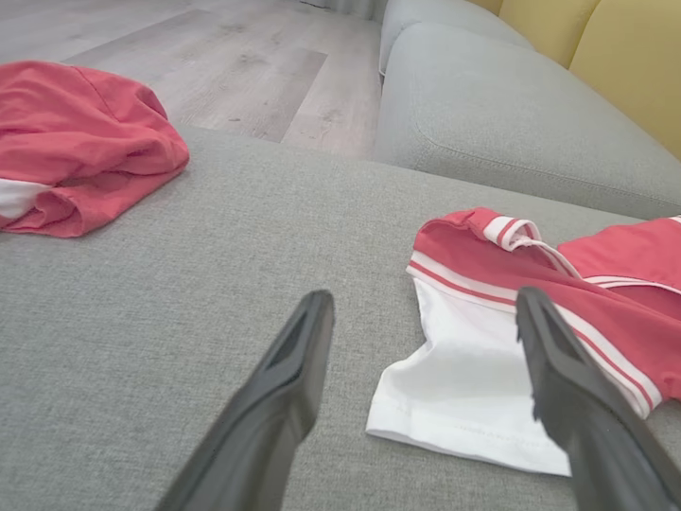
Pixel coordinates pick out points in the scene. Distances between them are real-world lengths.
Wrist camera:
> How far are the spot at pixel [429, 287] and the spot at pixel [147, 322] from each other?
5.7 in.
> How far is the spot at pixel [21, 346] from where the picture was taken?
8.8 in.
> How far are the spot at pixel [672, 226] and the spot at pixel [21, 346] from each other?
15.6 in.
